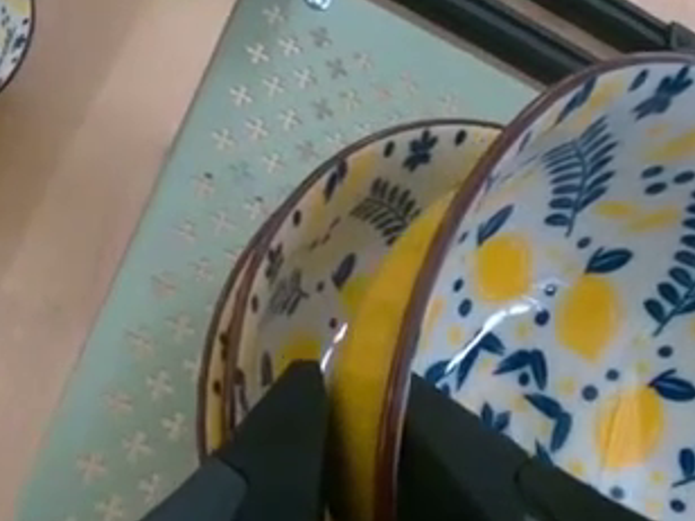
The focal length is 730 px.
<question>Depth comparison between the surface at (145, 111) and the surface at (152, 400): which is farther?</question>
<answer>the surface at (145, 111)</answer>
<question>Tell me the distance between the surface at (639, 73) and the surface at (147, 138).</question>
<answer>264 mm</answer>
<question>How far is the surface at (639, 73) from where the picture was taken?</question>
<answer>134 mm</answer>
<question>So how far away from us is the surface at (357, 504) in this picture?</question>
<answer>84 mm</answer>
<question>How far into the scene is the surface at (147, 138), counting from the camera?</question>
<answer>350 mm</answer>
